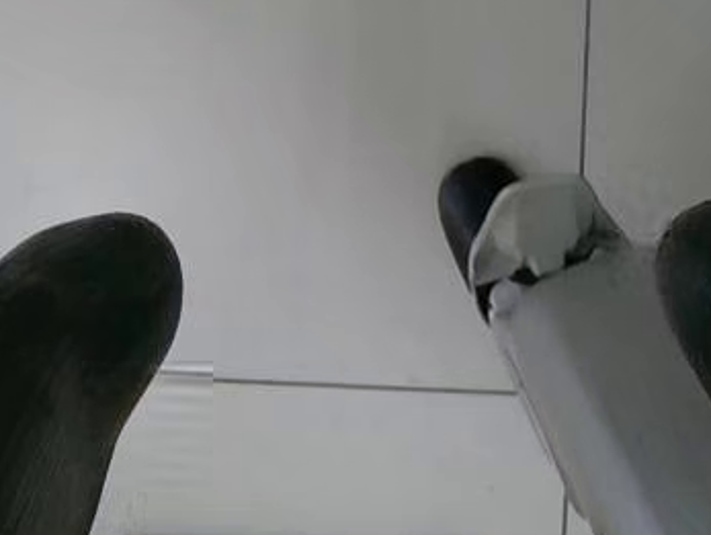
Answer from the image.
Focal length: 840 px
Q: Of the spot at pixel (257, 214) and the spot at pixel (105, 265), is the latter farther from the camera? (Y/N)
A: N.
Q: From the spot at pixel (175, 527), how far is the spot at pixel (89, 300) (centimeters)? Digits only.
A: 63.9
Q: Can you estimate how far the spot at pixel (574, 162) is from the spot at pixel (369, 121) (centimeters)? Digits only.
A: 15.5
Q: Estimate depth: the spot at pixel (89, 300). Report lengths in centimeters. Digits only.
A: 8.0
